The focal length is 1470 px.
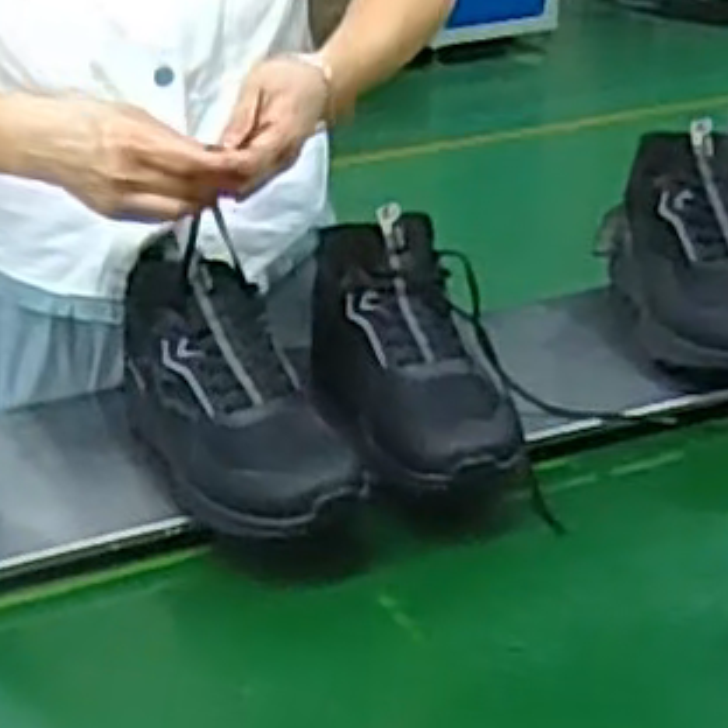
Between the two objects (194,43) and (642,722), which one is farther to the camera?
(194,43)

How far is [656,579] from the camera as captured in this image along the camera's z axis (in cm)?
101.5

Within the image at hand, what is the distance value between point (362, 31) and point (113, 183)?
264 mm

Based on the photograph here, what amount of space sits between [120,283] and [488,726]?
18.68 inches

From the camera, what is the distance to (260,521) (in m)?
0.990

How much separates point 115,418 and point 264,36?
1.066 feet

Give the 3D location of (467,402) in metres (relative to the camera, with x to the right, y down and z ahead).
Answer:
(0.074, 0.028, 1.068)

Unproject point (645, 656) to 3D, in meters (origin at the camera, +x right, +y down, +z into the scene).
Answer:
(0.173, 0.181, 0.908)

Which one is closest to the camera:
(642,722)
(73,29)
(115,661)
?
(642,722)

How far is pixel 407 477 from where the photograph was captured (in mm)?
1050

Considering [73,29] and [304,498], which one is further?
[73,29]

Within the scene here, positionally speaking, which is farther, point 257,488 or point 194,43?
point 194,43

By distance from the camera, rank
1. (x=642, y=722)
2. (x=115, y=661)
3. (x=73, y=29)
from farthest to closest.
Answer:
(x=73, y=29) > (x=115, y=661) > (x=642, y=722)

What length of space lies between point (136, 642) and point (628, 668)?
0.318 metres

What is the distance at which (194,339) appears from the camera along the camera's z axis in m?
1.031

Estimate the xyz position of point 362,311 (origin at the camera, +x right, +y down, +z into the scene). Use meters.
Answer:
(-0.001, -0.038, 1.082)

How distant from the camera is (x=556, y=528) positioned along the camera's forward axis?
3.472 ft

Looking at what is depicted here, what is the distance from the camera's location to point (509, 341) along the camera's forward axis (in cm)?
129.2

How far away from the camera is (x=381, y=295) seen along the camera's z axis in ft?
3.563

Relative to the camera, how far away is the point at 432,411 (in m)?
1.056

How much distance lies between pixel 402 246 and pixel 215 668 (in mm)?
342

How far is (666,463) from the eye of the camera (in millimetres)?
1154

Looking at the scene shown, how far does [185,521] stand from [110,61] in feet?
1.137
